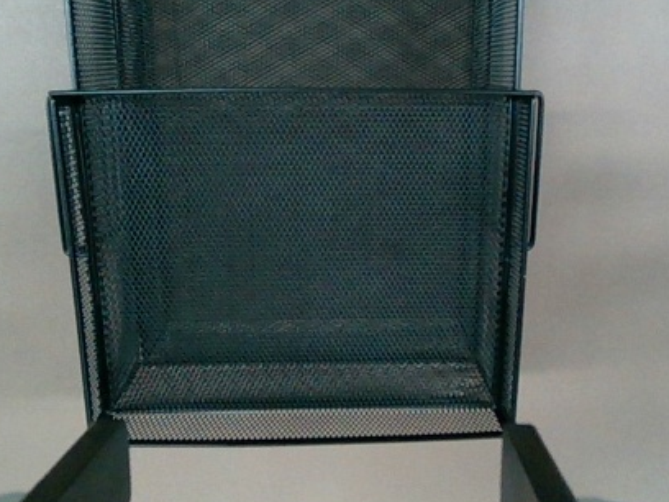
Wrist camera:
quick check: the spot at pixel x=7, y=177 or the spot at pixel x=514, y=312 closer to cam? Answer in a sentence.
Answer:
Of the spot at pixel x=7, y=177 and the spot at pixel x=514, y=312, the one in front from the camera's view is the spot at pixel x=514, y=312.
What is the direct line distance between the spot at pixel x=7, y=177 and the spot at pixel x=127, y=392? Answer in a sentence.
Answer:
A string stretched from the spot at pixel x=7, y=177 to the spot at pixel x=127, y=392 would measure 19.7 centimetres.
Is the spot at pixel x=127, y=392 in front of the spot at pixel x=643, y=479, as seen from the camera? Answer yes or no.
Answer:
yes
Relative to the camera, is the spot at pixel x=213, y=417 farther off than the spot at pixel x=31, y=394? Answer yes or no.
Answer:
no
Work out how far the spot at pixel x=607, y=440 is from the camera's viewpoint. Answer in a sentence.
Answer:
The range from the camera to the spot at pixel x=607, y=440 is 54.7 centimetres.
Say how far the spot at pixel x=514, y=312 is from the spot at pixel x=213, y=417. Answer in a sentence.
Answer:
The spot at pixel x=514, y=312 and the spot at pixel x=213, y=417 are 18.8 centimetres apart.
